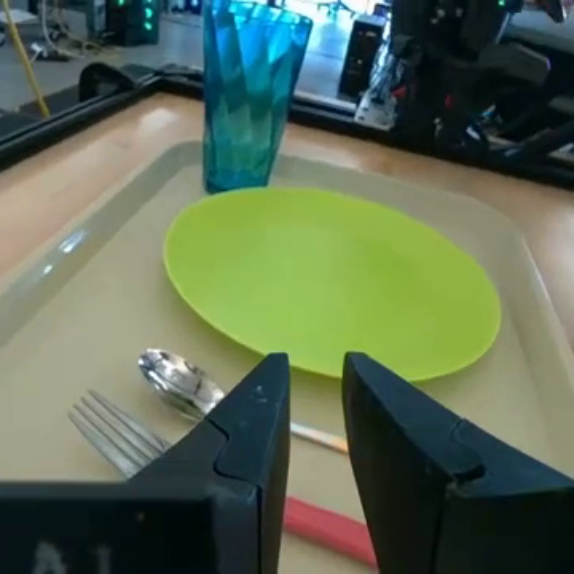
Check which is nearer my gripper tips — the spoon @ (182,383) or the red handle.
The red handle — that one's closer.

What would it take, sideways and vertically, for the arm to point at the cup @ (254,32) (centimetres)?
Just 2.4 centimeters left and 10.9 centimeters up.

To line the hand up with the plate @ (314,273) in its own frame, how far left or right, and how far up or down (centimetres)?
You'd move 2.2 centimeters right and 6.5 centimeters down.

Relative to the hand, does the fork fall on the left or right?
I'd say left.

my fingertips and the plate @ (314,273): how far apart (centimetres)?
I estimate 28.5 centimeters.

